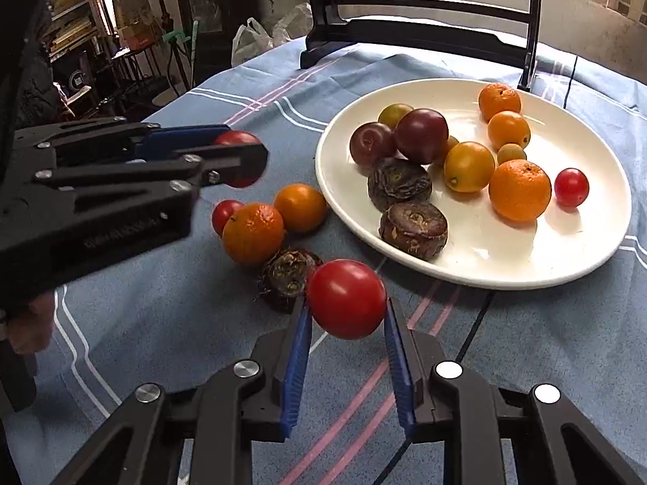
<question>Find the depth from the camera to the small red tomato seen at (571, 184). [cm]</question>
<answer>20.1 cm.</answer>
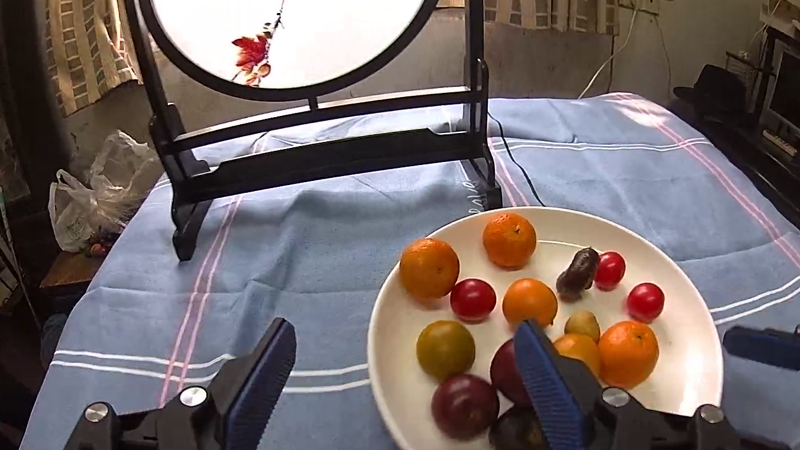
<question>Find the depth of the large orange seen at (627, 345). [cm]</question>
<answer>18.6 cm.</answer>
